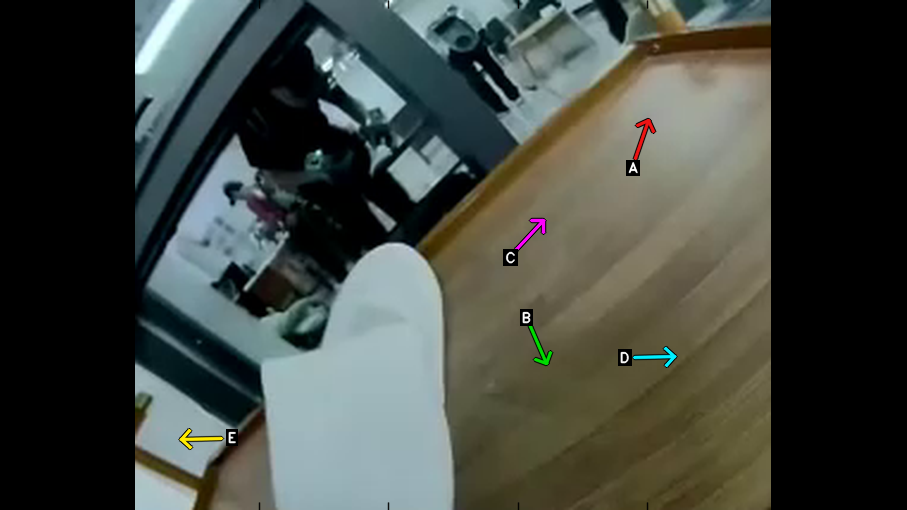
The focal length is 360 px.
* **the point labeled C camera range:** 8.8 in
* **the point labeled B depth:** 5.7 in
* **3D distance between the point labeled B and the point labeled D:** 2.0 in
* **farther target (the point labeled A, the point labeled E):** The point labeled E
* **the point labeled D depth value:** 4.4 in
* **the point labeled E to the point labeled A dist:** 38.7 in
